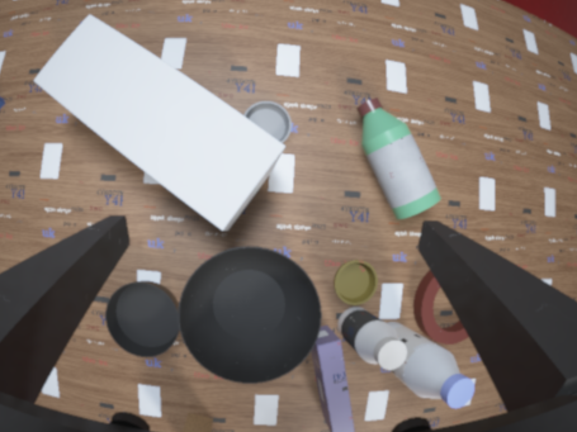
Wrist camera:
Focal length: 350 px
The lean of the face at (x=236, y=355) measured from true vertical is 37 degrees.
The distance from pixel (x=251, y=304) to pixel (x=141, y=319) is 14 centimeters.
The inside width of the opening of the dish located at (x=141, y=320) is 9 centimeters.
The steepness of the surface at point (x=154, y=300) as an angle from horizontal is 0 degrees.
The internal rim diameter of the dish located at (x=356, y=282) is 5 centimeters.
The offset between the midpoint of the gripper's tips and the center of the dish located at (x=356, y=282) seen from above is 14 centimeters.
